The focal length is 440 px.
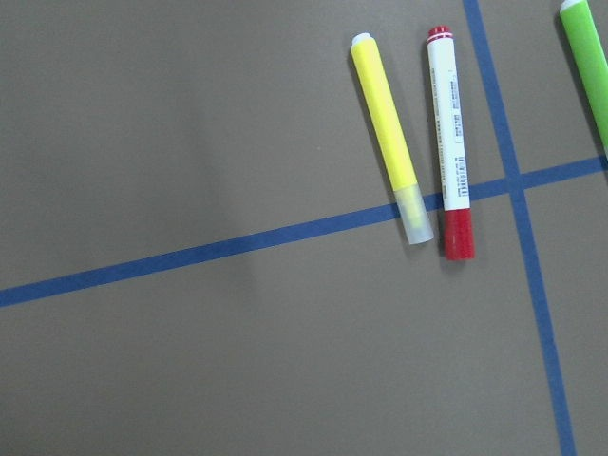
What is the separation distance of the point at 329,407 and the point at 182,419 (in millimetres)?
90

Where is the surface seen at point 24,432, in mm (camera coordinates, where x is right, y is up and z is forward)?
(-170, -123, 266)

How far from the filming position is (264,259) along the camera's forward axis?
10.80 inches

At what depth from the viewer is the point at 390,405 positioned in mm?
278

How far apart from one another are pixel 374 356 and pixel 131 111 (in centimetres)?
21.5

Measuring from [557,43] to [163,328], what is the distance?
1.019 feet

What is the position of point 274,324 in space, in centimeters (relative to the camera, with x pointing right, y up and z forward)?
(-1.9, -5.9, 27.4)

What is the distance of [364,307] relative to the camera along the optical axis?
0.278 meters

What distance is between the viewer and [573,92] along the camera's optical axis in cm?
28.6

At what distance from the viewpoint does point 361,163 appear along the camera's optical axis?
10.96 inches

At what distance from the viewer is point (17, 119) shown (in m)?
0.268

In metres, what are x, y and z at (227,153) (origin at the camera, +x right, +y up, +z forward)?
(-0.048, 0.048, 0.274)

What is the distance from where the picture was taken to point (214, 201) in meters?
0.273

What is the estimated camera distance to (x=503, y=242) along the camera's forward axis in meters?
0.282

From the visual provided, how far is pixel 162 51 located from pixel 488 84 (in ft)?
0.680

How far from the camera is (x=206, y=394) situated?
10.69 inches

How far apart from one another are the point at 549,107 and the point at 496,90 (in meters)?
0.037

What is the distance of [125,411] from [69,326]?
0.062 metres
